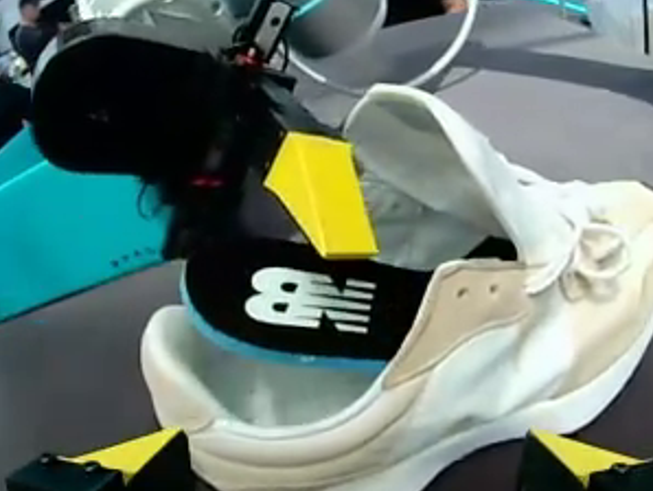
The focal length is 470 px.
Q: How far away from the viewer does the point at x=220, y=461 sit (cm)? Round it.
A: 15 centimeters.
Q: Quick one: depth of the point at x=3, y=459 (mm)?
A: 279 millimeters.
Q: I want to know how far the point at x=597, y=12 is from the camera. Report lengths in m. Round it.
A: 1.71 meters.
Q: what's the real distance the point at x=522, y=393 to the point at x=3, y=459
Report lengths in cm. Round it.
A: 38 centimeters.
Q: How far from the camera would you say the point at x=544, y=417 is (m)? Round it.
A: 0.18 meters.
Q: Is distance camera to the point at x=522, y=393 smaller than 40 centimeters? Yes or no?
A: Yes.
